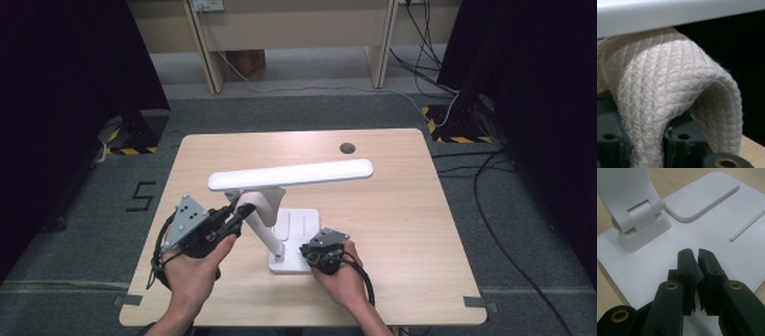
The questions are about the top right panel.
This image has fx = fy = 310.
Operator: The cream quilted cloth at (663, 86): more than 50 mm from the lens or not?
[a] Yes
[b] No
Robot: a
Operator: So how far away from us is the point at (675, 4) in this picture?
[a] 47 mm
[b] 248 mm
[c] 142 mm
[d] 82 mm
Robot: d
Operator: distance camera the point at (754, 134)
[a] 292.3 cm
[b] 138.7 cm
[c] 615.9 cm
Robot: b
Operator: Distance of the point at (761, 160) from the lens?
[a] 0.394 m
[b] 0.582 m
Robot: b
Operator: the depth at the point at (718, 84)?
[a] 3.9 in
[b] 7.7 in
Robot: a
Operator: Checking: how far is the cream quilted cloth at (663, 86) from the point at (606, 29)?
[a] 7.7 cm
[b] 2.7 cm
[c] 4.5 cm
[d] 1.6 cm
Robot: b
